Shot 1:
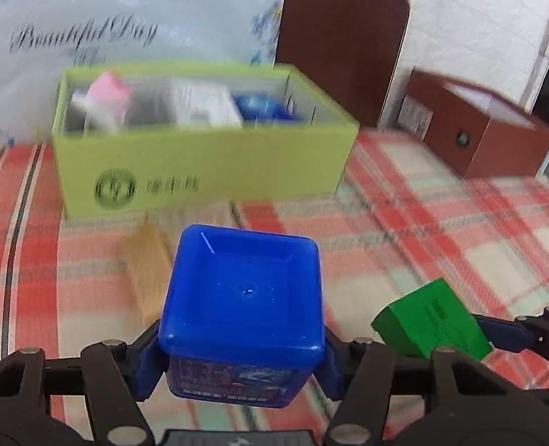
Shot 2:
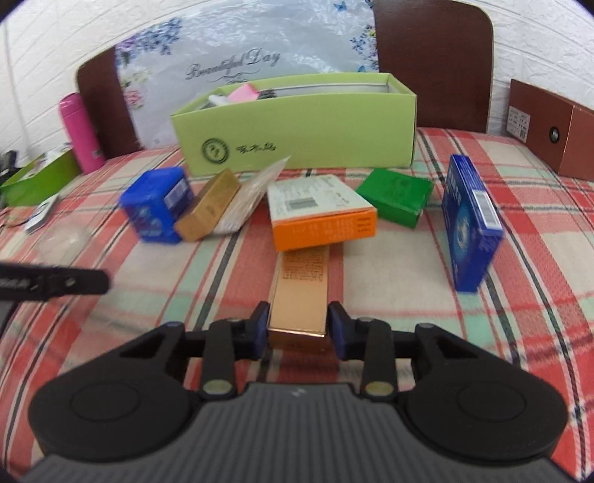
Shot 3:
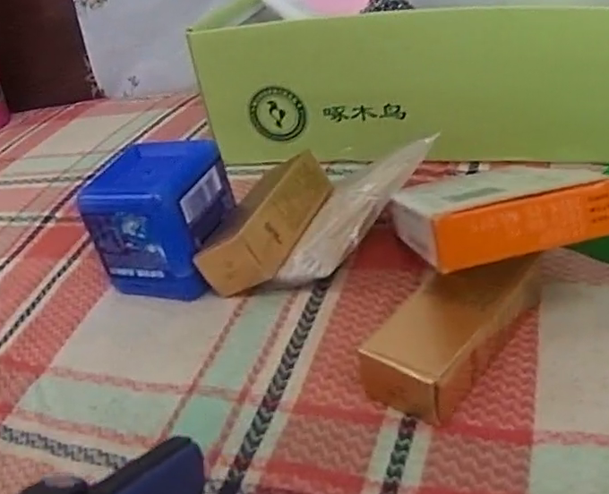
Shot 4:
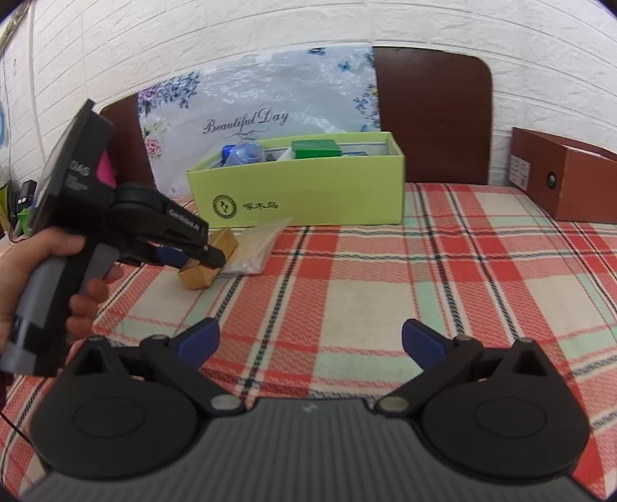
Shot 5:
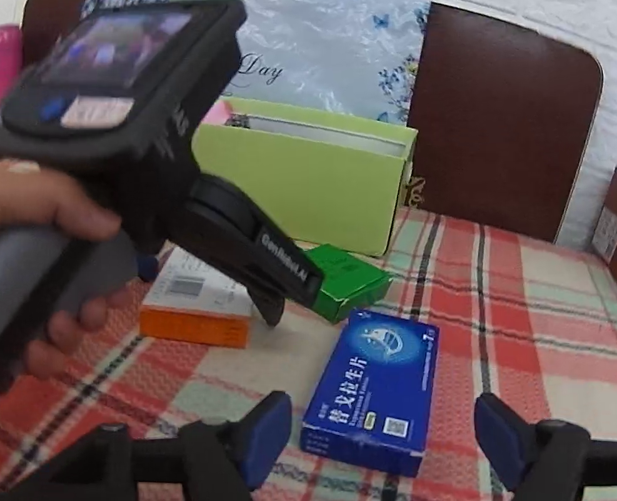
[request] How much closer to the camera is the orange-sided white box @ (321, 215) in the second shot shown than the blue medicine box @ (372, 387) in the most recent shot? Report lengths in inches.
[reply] 3 inches.
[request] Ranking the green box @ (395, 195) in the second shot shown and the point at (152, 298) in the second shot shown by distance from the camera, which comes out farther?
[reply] The green box @ (395, 195) in the second shot shown.
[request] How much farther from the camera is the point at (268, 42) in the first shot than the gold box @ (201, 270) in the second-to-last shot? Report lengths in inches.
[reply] 7 inches.
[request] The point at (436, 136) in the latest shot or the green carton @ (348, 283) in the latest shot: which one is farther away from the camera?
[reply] The point at (436, 136) in the latest shot.
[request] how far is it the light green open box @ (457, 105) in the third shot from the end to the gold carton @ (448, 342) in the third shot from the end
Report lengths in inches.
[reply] Approximately 7 inches.
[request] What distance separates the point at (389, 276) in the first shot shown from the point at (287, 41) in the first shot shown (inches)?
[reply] Approximately 13 inches.
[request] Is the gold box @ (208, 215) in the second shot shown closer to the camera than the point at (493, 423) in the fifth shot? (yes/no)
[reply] No.
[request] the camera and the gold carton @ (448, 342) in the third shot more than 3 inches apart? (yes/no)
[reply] Yes.
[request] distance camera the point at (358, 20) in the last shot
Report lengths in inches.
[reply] Approximately 19 inches.
